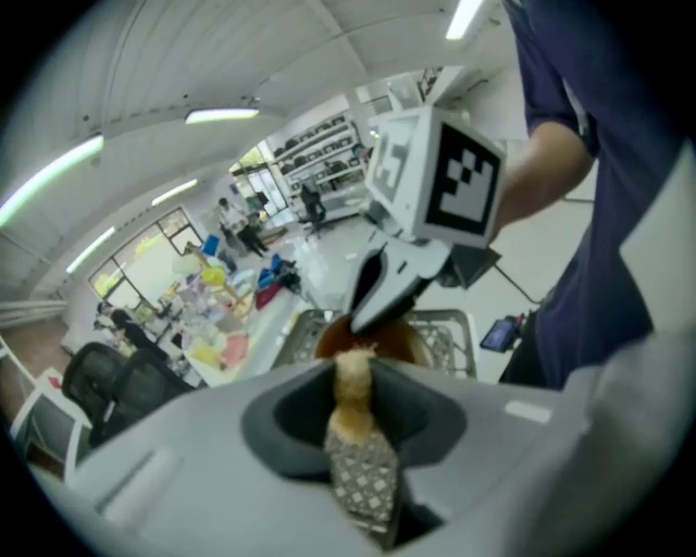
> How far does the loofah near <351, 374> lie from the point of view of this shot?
approximately 3.6 inches
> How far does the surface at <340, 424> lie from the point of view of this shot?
approximately 3.1 inches
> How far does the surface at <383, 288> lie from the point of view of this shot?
approximately 5.2 inches
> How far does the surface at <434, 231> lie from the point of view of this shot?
approximately 2.9 inches
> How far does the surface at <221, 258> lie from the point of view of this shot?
approximately 84.0 inches
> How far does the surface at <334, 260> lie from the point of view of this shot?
approximately 89.2 inches
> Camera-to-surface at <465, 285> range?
approximately 4.0 inches
